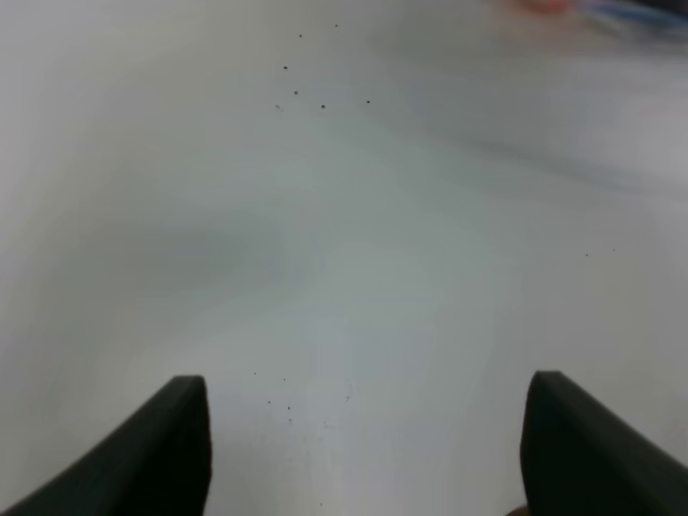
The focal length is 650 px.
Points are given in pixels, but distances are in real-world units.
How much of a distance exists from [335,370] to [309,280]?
60 mm

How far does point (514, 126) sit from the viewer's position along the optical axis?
46.3cm

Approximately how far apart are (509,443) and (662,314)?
0.131m

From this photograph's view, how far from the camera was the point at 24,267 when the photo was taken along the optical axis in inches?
16.45

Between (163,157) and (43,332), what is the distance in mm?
137

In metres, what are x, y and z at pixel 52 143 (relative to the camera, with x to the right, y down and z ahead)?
(-0.198, -0.076, 0.450)

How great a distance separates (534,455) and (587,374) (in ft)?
0.992

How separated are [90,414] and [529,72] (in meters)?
0.374

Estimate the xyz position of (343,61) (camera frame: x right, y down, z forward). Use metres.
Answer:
(0.000, -0.141, 0.480)

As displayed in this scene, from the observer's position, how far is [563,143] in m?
0.459

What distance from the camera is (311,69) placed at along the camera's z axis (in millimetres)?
477

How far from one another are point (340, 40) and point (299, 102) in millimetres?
62

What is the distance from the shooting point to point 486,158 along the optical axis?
1.484 ft

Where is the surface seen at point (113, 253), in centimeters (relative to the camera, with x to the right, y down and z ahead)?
(-14.7, -0.1, 42.1)

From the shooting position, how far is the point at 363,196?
43.9 centimetres

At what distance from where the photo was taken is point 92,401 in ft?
1.271

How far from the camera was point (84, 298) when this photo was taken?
1.347 feet

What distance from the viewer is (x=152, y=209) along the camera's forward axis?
1.420 feet
